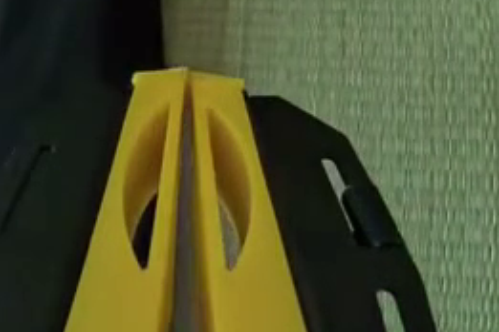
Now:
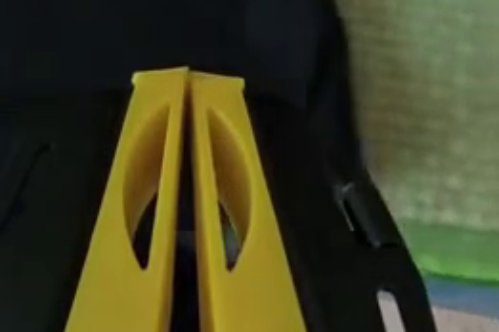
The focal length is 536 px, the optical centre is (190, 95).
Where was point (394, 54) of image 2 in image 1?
out of view
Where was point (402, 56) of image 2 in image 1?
out of view
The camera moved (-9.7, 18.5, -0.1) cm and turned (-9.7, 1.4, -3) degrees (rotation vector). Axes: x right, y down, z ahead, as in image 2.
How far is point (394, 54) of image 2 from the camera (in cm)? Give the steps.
Match in image 1: out of view, so can't triangulate
Depth ≈ 26.9 cm
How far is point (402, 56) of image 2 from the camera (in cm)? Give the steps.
Match in image 1: out of view, so can't triangulate
Depth ≈ 26.8 cm
